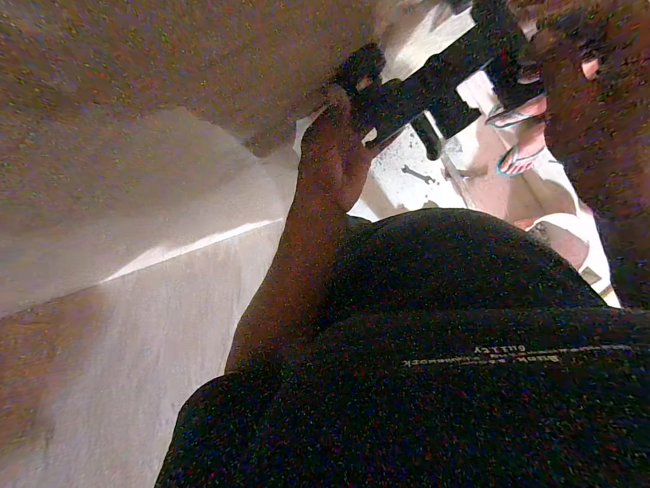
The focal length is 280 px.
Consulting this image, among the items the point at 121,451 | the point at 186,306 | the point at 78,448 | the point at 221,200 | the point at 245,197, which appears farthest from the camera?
the point at 245,197

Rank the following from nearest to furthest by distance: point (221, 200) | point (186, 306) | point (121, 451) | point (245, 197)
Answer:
point (121, 451) < point (186, 306) < point (221, 200) < point (245, 197)

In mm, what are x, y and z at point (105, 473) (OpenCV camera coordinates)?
(-223, 234, 289)

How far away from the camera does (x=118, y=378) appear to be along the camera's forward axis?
0.325 metres

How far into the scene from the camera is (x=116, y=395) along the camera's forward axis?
31.8 cm

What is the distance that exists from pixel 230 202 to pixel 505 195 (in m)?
1.215

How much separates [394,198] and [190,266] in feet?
3.322

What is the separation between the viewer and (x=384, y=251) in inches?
15.02

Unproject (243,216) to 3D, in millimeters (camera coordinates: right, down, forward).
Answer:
(-200, -68, 699)

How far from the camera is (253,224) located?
28.50 inches

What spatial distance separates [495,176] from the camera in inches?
50.52

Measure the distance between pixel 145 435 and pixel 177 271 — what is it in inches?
10.60

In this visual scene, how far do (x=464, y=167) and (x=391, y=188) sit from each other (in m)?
0.343

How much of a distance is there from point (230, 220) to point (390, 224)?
1.358 feet

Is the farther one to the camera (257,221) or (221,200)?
(257,221)

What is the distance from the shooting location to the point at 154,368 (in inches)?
14.82

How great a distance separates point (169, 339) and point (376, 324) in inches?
11.79

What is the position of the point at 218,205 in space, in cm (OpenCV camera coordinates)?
(-23.6, -8.5, 62.5)

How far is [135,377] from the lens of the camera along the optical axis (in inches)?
13.70

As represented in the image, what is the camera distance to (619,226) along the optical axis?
29.6 centimetres

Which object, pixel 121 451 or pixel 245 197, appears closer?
pixel 121 451

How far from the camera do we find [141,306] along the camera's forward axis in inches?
15.55

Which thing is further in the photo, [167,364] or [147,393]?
[167,364]
